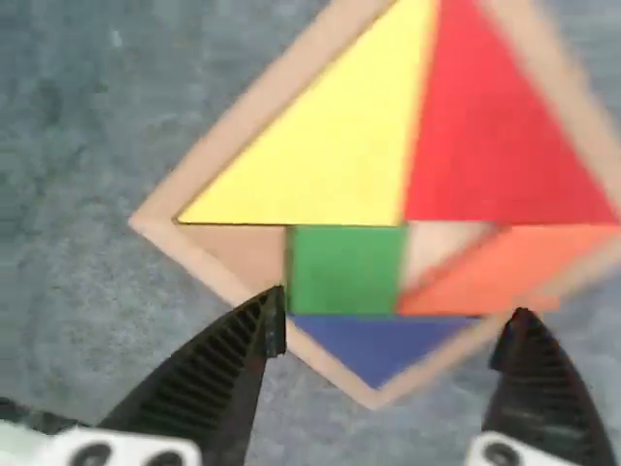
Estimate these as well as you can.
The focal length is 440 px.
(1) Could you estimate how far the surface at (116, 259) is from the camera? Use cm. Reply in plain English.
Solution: From the look of it, the surface at (116, 259) is 15.9 cm from the camera.
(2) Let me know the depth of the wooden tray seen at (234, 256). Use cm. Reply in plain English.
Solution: The wooden tray seen at (234, 256) lies at roughly 15.9 cm from the camera.
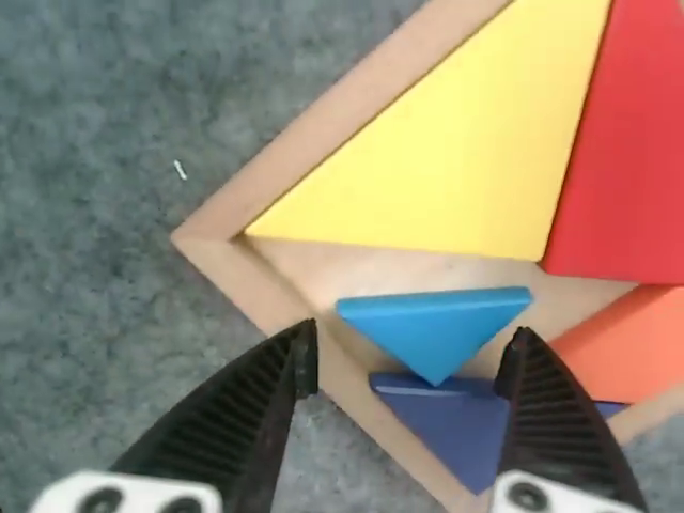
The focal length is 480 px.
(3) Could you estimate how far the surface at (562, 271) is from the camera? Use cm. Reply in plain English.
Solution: From the look of it, the surface at (562, 271) is 11.5 cm from the camera.
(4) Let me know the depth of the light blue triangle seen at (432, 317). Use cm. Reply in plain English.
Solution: The light blue triangle seen at (432, 317) lies at roughly 12.3 cm from the camera.
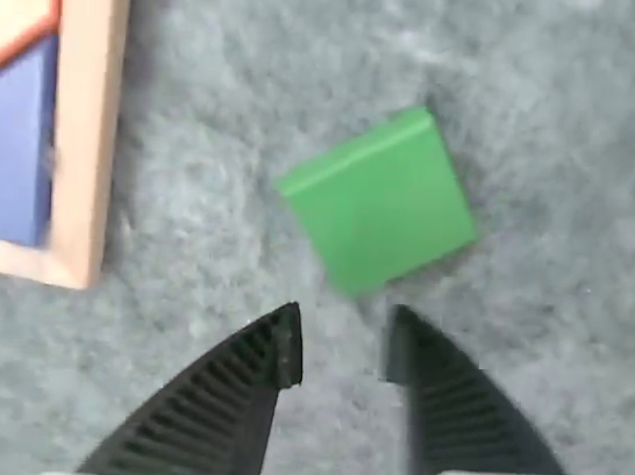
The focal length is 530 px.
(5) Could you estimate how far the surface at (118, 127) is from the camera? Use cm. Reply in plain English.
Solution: From the look of it, the surface at (118, 127) is 12.9 cm from the camera.
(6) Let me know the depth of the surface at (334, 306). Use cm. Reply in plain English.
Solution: The surface at (334, 306) lies at roughly 15.0 cm from the camera.
